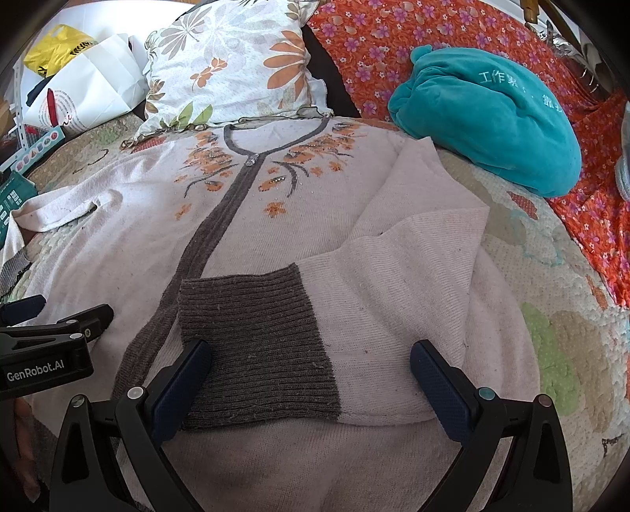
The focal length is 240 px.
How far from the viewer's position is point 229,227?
18.0cm

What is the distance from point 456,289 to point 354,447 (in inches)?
3.86

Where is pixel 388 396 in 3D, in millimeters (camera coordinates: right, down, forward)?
(36, 60, 101)

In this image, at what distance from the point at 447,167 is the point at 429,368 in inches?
11.21

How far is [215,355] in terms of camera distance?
11.4 centimetres

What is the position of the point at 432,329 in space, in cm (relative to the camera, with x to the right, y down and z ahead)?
(6.1, 3.0, 11.0)

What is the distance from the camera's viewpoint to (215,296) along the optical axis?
13.1 centimetres

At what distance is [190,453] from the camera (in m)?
0.081

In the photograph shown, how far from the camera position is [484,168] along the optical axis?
0.267 metres

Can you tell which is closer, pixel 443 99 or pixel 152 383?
pixel 152 383

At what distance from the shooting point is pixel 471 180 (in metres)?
0.250

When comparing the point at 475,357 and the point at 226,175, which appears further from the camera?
the point at 226,175

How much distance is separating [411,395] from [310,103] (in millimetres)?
479

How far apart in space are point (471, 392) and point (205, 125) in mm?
519

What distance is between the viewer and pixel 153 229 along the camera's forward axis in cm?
18.1

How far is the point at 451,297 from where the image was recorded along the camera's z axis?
115 mm

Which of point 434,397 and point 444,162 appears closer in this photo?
point 434,397

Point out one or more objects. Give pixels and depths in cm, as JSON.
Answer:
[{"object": "floral pillow", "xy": [232, 71], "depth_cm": 31.7}]
